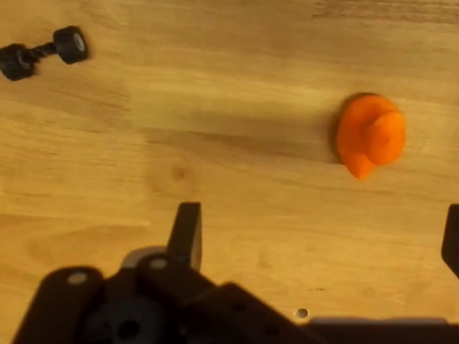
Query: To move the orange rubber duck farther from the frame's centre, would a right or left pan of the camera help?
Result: Left
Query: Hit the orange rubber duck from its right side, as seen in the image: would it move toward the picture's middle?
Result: Yes
